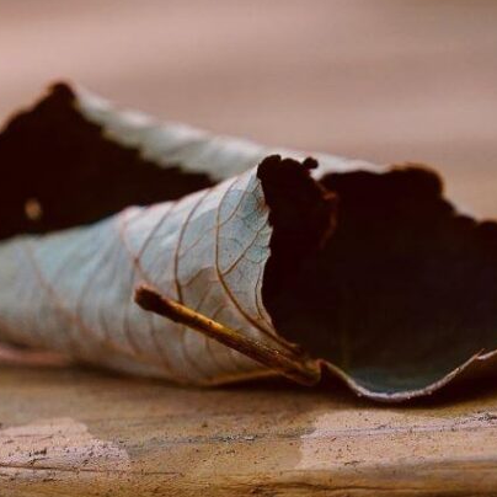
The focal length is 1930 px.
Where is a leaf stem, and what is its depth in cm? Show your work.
Pixel: (229, 337)
Edges: (135, 292), (319, 379)
Size in the image = √((319 − 135)² + (379 − 292)²) = 204 px
Real size ≈ 1.8 cm
Distance = focal length × real size ÷ size in the image = 1930 × 1.8 ÷ 204 = 17.0 cm
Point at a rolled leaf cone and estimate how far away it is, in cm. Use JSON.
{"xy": [186, 261], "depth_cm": 17.4}
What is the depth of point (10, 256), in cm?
19.9
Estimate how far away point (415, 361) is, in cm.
18.2
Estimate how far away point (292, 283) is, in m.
0.188
